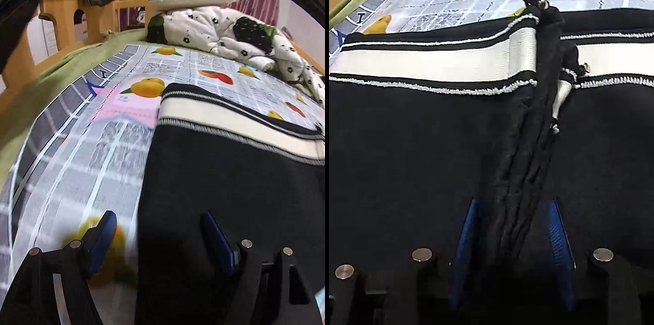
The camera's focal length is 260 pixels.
Find out if pixel (627, 0) is farther than 80 mm from the camera
Return a boolean. True
Say the depth of pixel (554, 223). Give it in millimetres. 105 mm.
Pixel (581, 108) is how far from the camera in millimetres? 141 mm.
Going by depth from the camera, is the cream waistband at (445, 64) the nearer one relative to pixel (401, 204)? Return a boolean. False
Next, the distance between pixel (554, 223) and the cream waistband at (445, 64). Give it in millimetres. 142 mm.
